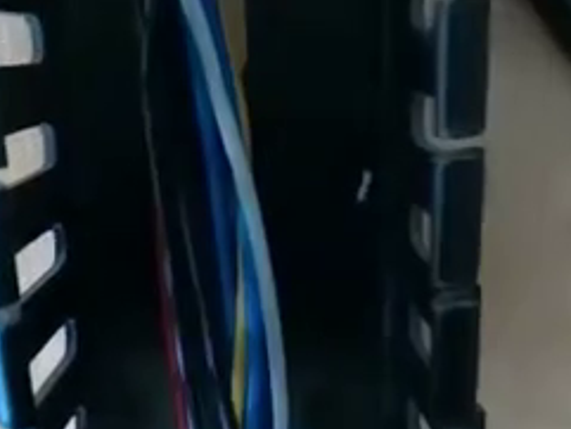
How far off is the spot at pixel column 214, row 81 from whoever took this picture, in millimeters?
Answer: about 100 millimeters
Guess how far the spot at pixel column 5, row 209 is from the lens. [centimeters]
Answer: about 9.3 centimeters
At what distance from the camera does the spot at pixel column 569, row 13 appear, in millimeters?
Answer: about 116 millimeters
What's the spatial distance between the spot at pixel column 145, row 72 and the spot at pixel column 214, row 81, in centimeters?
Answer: about 1.4 centimeters
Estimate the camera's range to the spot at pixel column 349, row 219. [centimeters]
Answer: about 11.8 centimeters
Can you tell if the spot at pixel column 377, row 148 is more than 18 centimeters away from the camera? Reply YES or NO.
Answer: NO
